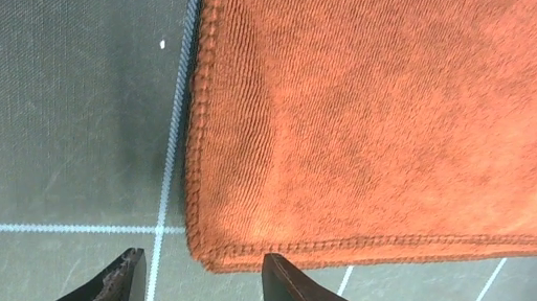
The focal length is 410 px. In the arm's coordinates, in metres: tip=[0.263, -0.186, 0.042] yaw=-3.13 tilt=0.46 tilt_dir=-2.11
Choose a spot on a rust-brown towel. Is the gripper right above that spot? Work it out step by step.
Rust-brown towel: at (368, 113)
Going straight down, the gripper lands at: (190, 233)
Gap right in the image ≈ 0.076 m
Gap up in the image ≈ 0.044 m
Image right, in the arm's axes = (cos(yaw), sin(yaw)) = (cos(-3.13), sin(-3.13)) = (-1.000, -0.012)
Image up, in the arm's axes = (-sin(yaw), cos(yaw)) = (0.012, -1.000)
Move = gap right × image right + gap up × image up = 0.076 × (-1.000, -0.012) + 0.044 × (0.012, -1.000) = (-0.075, -0.045) m
New position = tip + move = (0.263, -0.186) + (-0.075, -0.045) = (0.188, -0.231) m
Distance to move = √((-0.075)² + (-0.045)²) = 0.087 m
Lined up (within 0.02 m)? 0.087 ≥ 0.02, so no
